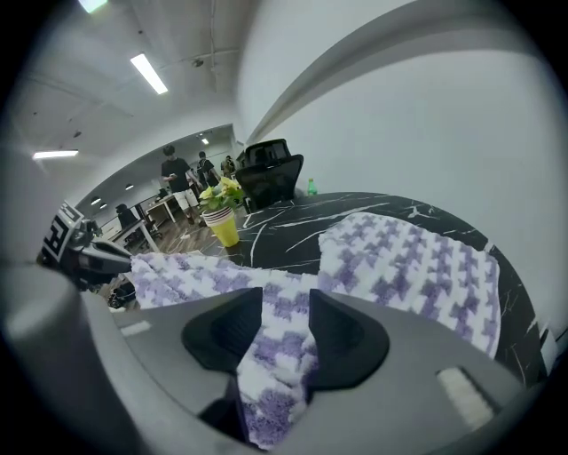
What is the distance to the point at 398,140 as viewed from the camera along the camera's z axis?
1.619 ft

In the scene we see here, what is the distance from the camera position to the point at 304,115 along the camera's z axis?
40.52 inches

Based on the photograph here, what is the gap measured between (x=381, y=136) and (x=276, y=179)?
74.5 cm

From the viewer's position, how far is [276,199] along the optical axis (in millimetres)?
1181

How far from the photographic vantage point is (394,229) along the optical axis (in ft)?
0.79

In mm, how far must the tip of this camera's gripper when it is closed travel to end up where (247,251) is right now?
223

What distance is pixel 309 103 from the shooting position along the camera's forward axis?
0.91 metres

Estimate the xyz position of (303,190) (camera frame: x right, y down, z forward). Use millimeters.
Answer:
(198, -416, 1666)

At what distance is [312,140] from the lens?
3.616 ft

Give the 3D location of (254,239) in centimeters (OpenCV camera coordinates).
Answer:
(-8.9, 4.3, 35.1)

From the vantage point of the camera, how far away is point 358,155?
29.64 inches

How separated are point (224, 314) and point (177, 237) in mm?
3193

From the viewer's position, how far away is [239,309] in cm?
7.0

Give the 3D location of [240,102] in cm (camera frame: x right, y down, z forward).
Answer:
(-95.4, -247.3, 211.0)

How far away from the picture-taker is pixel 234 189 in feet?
1.04

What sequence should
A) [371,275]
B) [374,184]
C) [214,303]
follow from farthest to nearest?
[374,184]
[371,275]
[214,303]

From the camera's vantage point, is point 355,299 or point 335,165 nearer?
point 355,299

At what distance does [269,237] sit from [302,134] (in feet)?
4.20

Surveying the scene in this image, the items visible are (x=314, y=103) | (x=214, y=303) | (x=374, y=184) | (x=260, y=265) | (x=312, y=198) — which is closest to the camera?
(x=214, y=303)

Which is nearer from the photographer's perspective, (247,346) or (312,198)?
(247,346)

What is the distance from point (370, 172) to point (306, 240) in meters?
0.73

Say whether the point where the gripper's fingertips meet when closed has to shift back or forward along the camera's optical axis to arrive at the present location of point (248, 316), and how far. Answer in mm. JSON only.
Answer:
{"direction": "back", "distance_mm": 29}

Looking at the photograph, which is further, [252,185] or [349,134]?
[252,185]

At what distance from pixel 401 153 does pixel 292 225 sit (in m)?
0.68

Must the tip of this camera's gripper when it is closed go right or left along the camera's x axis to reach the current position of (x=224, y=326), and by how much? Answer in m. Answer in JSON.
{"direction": "left", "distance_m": 0.026}

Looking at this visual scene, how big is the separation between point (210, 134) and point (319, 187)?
4.32m

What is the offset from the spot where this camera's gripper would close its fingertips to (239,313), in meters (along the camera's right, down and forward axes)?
(-0.022, 0.001, -0.037)
